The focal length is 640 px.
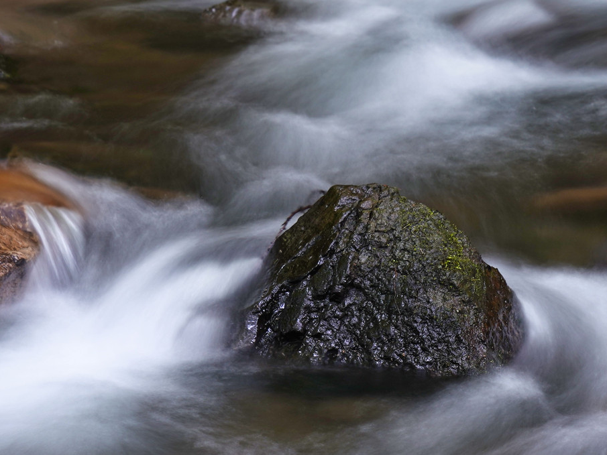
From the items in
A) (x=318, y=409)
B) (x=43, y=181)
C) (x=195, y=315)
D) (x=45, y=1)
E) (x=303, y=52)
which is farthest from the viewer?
(x=45, y=1)

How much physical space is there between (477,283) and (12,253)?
119 inches

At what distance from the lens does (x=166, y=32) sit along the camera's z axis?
8634 mm

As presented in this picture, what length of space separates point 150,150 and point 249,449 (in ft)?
11.6

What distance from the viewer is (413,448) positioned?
121 inches

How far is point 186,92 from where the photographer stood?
7.03 metres

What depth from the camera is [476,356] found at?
341cm

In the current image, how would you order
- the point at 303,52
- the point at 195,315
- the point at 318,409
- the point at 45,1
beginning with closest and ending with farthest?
1. the point at 318,409
2. the point at 195,315
3. the point at 303,52
4. the point at 45,1

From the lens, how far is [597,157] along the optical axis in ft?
18.2

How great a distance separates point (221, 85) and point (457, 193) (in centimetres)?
321

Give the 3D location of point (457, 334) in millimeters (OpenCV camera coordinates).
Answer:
(810, 564, 3378)

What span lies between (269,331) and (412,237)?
3.15ft

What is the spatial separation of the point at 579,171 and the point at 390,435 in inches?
130

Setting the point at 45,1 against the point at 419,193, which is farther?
the point at 45,1

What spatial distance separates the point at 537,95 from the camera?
6853mm

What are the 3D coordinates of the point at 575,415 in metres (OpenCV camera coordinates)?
(1.37, 0.95, 3.23)

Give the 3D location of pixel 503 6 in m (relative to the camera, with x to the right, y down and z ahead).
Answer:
(2.68, -2.96, 8.60)

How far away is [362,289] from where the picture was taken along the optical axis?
11.5 ft

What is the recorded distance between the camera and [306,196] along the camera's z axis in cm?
539

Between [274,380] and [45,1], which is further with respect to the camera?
[45,1]

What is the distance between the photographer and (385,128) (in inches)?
253

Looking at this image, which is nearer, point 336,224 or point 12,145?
point 336,224

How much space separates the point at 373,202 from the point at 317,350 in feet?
2.99
